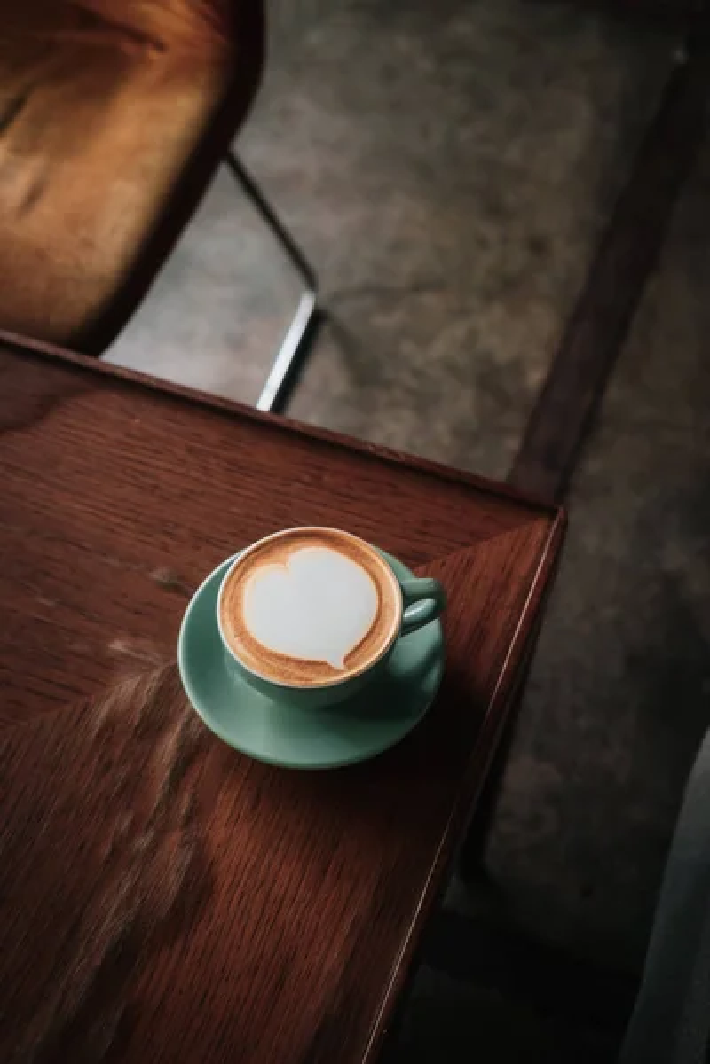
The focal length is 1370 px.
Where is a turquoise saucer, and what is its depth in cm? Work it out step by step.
Pixel: (306, 726)
Edges: (181, 676), (426, 708)
Apparent size = sqrt((426 - 181)^2 + (708 - 676)^2) = 247 px
Real size ≈ 13.4 cm
Distance = focal length * real size / apparent size = 1370 * 13.4 / 247 = 74.3 cm
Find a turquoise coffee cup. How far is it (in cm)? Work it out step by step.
Pixel: (334, 688)
Edges: (228, 658), (442, 591)
Apparent size = sqrt((442 - 228)^2 + (658 - 591)^2) = 224 px
Real size ≈ 11.7 cm
Distance = focal length * real size / apparent size = 1370 * 11.7 / 224 = 71.6 cm
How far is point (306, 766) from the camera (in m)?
0.72
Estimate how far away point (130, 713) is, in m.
0.77
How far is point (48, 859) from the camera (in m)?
0.73
